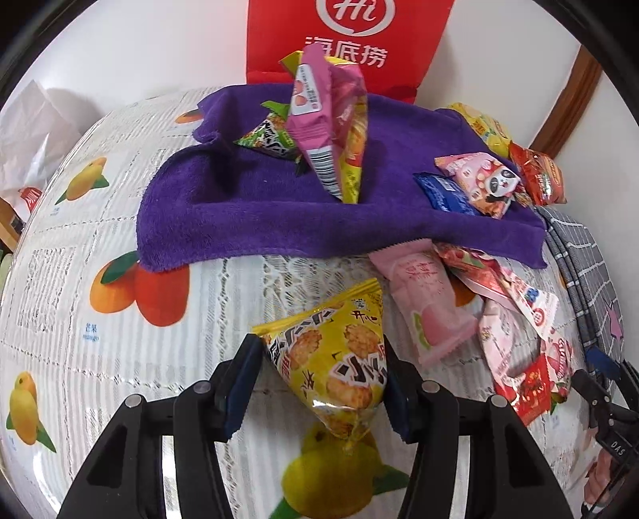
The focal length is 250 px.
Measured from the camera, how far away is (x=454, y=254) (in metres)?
0.146

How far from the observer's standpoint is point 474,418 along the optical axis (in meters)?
0.061

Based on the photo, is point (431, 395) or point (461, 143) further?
point (461, 143)

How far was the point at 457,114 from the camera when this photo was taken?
0.260 m

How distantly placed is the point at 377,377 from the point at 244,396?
0.051 m

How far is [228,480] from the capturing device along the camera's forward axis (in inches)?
3.41

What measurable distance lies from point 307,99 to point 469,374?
19.5 centimetres

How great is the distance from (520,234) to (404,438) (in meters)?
0.214

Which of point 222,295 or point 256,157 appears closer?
point 222,295

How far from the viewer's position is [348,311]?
0.107 metres

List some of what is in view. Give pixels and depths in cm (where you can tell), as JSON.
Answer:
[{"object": "purple towel", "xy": [247, 207], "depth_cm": 12.3}, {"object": "fruit-print tablecloth", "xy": [80, 247]}, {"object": "tall pink packet", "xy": [319, 120], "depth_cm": 10.9}, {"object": "pale pink peach packet", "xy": [431, 303], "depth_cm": 13.3}, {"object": "yellow rice-cracker packet", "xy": [333, 359], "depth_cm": 8.6}, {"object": "dark blue packet", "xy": [443, 192], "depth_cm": 18.9}]

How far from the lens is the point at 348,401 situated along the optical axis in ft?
0.248

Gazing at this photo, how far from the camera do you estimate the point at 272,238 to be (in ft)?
0.448

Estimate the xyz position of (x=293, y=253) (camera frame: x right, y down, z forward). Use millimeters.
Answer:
(-13, -14, 146)

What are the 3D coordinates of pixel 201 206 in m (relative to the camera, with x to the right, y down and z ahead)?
(-0.061, -0.038, 0.117)

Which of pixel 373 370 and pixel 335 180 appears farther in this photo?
pixel 335 180

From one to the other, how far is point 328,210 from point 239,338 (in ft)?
0.280

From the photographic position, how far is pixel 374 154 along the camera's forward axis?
21.8 centimetres
